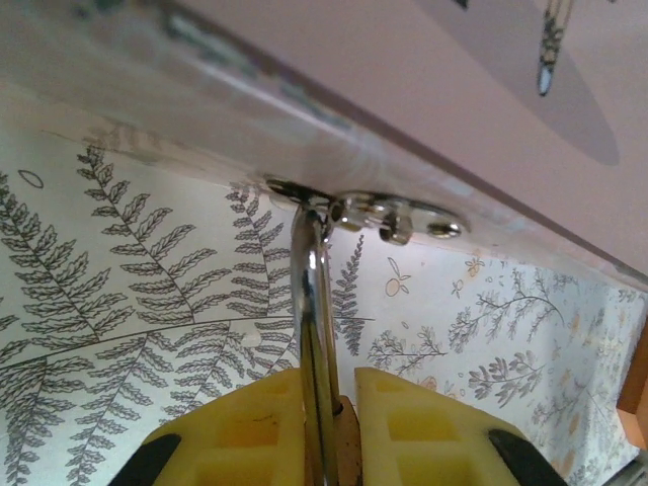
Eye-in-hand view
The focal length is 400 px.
From where the picture was taken, the surface at (90, 207) is about 4 inches away.
Relative to the camera, the surface at (356, 250) sits at a depth of 6 inches.
The surface at (532, 376) lies at a distance from the surface at (90, 207) of about 12 inches.
